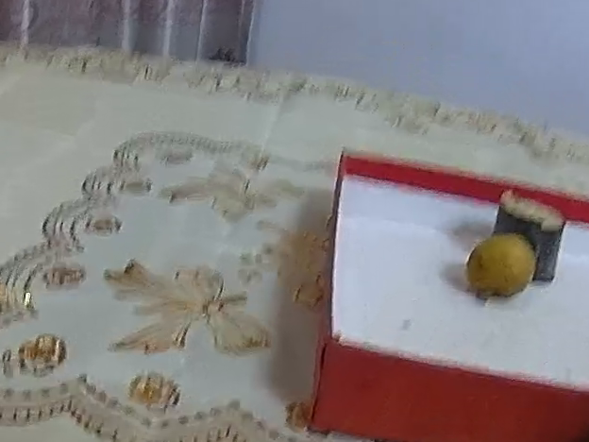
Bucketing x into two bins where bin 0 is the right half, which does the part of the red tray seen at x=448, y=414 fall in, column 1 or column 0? column 0
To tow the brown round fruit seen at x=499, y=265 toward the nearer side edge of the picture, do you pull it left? no
